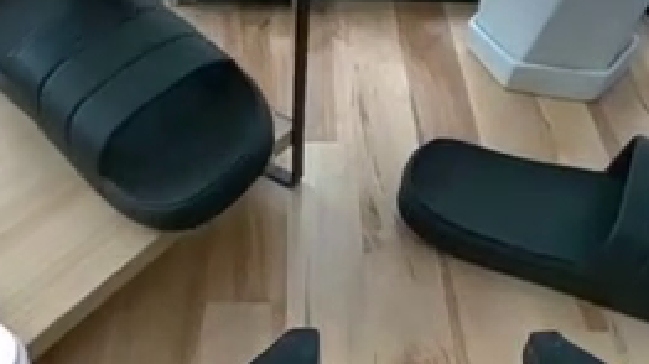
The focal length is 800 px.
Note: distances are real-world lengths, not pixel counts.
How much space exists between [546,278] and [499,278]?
0.028 meters

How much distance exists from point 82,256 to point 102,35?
0.122 metres

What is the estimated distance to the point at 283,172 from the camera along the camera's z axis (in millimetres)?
532

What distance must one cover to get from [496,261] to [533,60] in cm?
21.0

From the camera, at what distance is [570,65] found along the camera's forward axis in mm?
606

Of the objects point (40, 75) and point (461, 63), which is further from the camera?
point (461, 63)

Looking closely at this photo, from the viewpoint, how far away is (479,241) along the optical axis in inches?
18.08

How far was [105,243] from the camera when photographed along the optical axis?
419 millimetres

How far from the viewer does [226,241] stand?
48.3 cm

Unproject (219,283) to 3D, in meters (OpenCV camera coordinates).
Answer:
(-0.059, 0.058, 0.457)

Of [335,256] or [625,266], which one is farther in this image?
[335,256]

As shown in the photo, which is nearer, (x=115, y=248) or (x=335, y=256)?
(x=115, y=248)

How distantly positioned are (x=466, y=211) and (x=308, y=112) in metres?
0.169

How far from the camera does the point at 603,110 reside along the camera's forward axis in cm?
61.1

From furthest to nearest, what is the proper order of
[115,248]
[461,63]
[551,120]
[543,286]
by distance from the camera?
[461,63], [551,120], [543,286], [115,248]

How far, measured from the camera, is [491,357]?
42.2cm

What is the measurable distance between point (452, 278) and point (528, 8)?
232 mm

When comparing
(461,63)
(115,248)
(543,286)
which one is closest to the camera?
(115,248)

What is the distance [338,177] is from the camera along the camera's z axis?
0.536 m

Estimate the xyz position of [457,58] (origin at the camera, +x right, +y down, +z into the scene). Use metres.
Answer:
(0.109, -0.100, 0.660)

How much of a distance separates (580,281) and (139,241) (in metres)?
0.243

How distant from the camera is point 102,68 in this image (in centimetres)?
43.2

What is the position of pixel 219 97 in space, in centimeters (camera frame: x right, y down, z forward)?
(-5.7, -4.6, 44.9)
